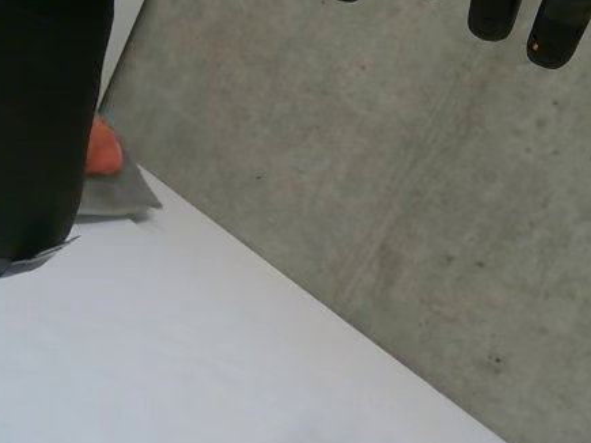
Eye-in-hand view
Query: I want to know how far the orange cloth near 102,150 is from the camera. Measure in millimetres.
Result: 679 mm.
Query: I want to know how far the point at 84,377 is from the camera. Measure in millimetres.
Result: 412 mm.
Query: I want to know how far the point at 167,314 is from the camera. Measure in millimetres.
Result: 543 mm.
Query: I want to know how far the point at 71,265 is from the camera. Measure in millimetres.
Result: 540 mm.
